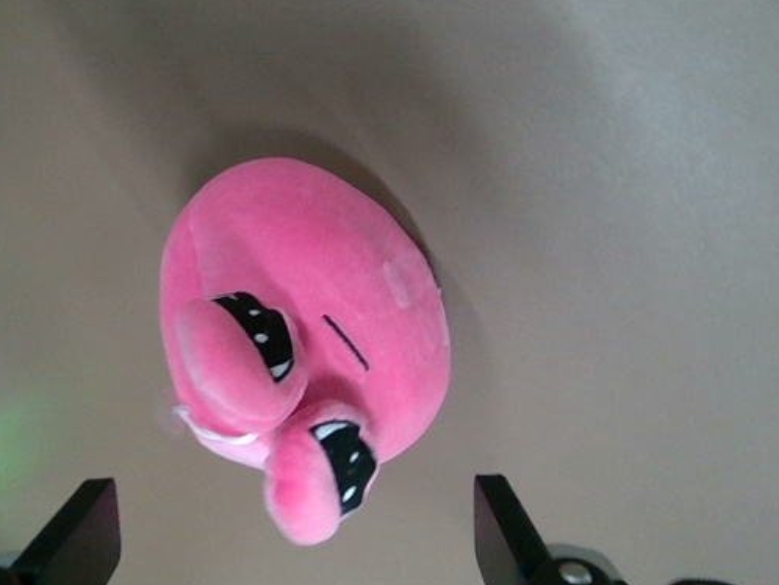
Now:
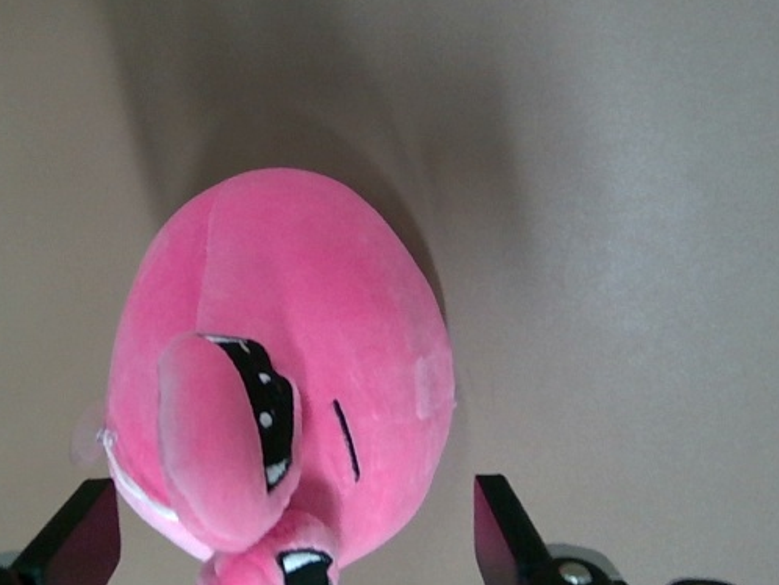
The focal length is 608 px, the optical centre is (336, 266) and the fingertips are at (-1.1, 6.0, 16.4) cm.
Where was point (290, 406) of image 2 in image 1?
[284, 327]
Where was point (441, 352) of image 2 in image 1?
[407, 254]
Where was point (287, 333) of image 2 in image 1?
[269, 280]
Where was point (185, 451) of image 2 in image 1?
[203, 369]
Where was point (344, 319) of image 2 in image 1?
[309, 254]
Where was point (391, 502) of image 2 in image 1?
[407, 379]
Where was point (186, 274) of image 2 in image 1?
[188, 269]
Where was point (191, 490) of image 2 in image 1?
[216, 392]
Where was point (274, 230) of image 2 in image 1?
[236, 212]
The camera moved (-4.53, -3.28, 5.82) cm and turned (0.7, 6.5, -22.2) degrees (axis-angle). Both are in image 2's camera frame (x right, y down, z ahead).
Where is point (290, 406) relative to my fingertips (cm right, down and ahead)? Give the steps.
Match in image 1: (284, 327)
Lens distortion: small
Corrected for the turn = (284, 327) rotated by (-0.7, -6.5, 22.2) degrees = (194, 297)
Disparity in y = 297 - 406 = -109 px
Pixels from centre = 297 - 266 = 31 px
Depth = (focal length * move down - pixels from centre * move ahead) / disparity = (608 * (-3.28) - 31 * 5.82) / (-109) = (-1994.24 - 180.42) / (-109) = -2174.66 / (-109) = 20.0 cm
Right of the camera = (x - centre x) * depth / focal length = (290 - 336) * 20.0 / 608 = -1.5 cm
Down from the camera = (y - centre y) * depth / focal length = (406 - 266) * 20.0 / 608 = 4.6 cm
From the fingertips = (right, down, depth) - fingertips = (-1.5, 4.6, 20.0) - (-1.1, 6.0, 16.4) = (-0.4, -1.4, 3.6) cm
Between the fingers? no
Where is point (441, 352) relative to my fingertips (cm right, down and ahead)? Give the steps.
Match in image 1: (407, 254)
Lens distortion: small
Corrected for the turn = (407, 254) rotated by (-0.7, -6.5, 22.2) degrees = (337, 276)
Disparity in x = 337 - 441 = -104 px
Pixels from centre = 337 - 336 = 1 px
Depth = (focal length * move right - pixels from centre * move ahead) / disparity = (608 * (-4.53) - 1 * 5.82) / (-104) = (-2754.24 - 5.82) / (-104) = -2760.06 / (-104) = 26.5 cm
Right of the camera = (x - centre x) * depth / focal length = (441 - 336) * 26.5 / 608 = 4.6 cm
Down from the camera = (y - centre y) * depth / focal length = (352 - 266) * 26.5 / 608 = 3.7 cm
From the fingertips = (right, down, depth) - fingertips = (4.6, 3.7, 26.5) - (-1.1, 6.0, 16.4) = (5.7, -2.3, 10.1) cm
Between the fingers? no
